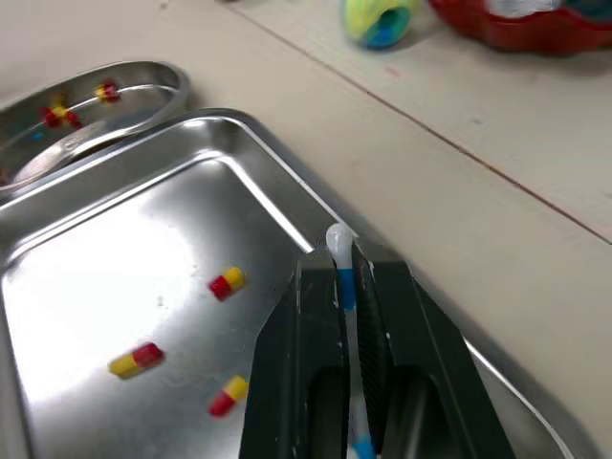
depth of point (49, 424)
about 16.5cm
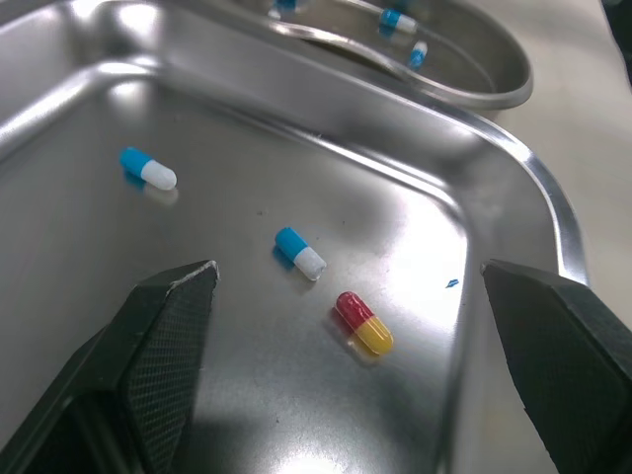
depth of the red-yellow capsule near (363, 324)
about 11.1cm
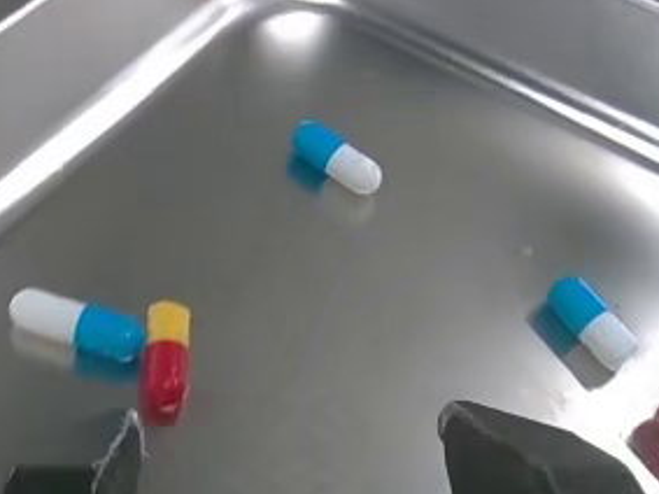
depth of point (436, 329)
about 16.5cm
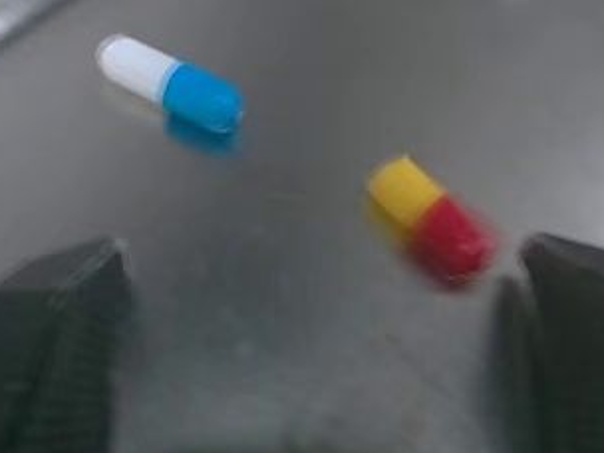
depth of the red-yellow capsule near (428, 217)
about 10.6cm
